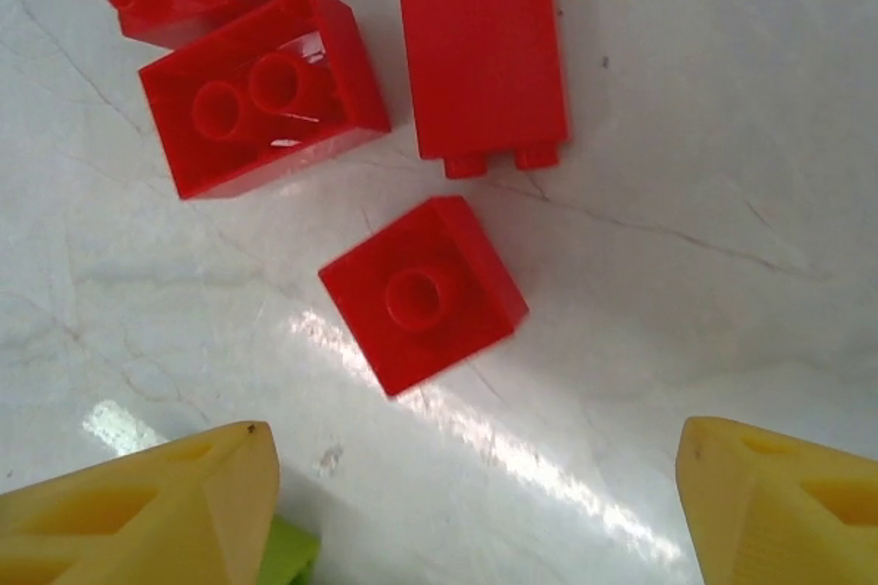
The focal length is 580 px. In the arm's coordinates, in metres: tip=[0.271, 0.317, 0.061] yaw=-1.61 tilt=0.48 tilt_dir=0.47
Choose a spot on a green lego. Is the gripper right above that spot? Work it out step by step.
Green lego: pixel (293, 557)
Going straight down, the gripper lands at: (522, 372)
Error right in the picture ≈ -0.060 m
Error up in the picture ≈ -0.051 m
Picture right, in the arm's axes = (cos(yaw), sin(yaw)) = (cos(-1.61), sin(-1.61)) = (-0.039, -0.999)
Picture up, in the arm's axes = (-sin(yaw), cos(yaw)) = (0.999, -0.039)
Move = error right * picture right + error up * picture up = -0.060 * (-0.039, -0.999) + (-0.051) * (0.999, -0.039) = (-0.049, 0.062) m
Goal = tip + move = (0.271, 0.317) + (-0.049, 0.062) = (0.222, 0.379) m
Distance to move = sqrt((-0.049)^2 + 0.062^2) = 0.079 m
Lined up (within 0.02 m)? 0.079 >= 0.02, so no
